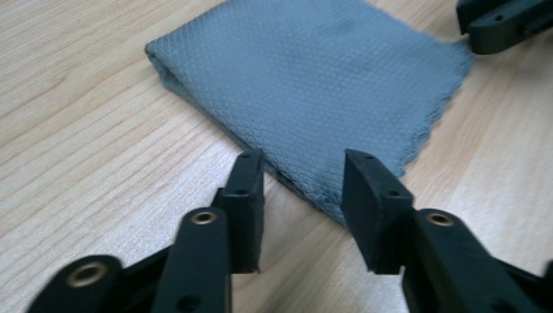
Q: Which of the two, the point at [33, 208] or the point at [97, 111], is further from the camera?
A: The point at [97, 111]
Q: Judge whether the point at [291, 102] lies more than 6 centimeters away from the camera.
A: Yes
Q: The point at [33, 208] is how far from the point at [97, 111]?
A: About 4.8 centimeters
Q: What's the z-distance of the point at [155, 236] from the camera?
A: About 10.4 centimeters
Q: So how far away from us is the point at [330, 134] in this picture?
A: About 11.5 centimeters
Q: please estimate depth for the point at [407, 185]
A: About 11.7 centimeters
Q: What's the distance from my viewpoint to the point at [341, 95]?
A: About 12.9 centimeters
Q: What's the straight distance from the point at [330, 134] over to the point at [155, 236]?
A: About 7.8 centimeters
